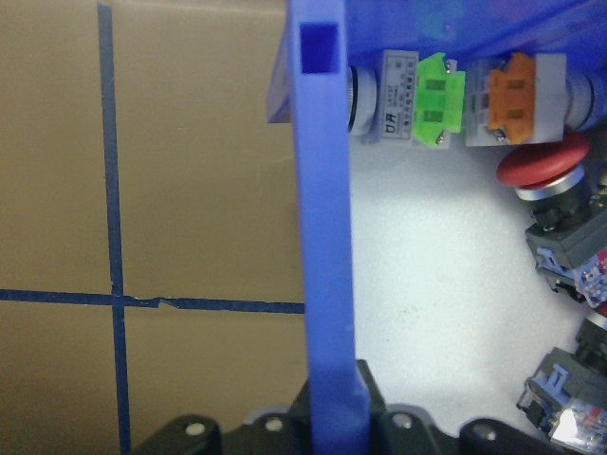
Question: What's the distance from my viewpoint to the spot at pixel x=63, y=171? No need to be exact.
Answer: 35 centimeters

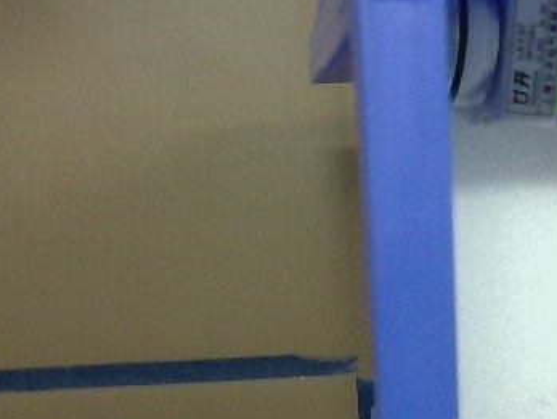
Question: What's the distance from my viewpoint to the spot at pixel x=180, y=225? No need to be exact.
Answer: 30 centimeters

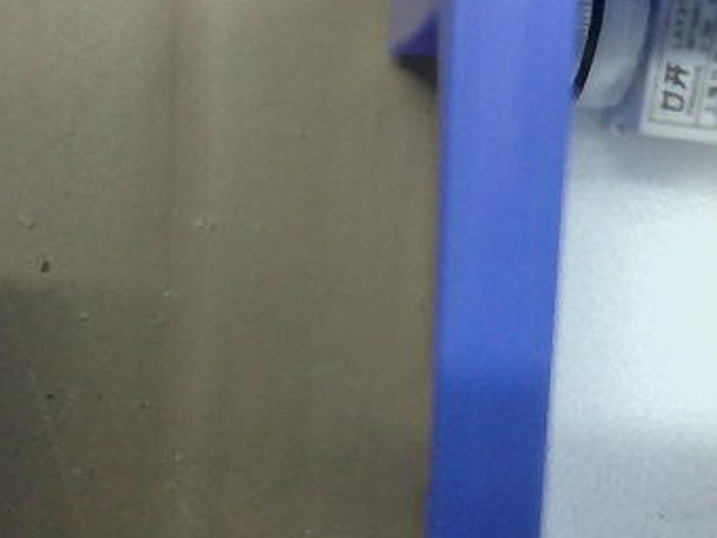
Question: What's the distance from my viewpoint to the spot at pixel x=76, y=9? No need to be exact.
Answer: 22 centimeters

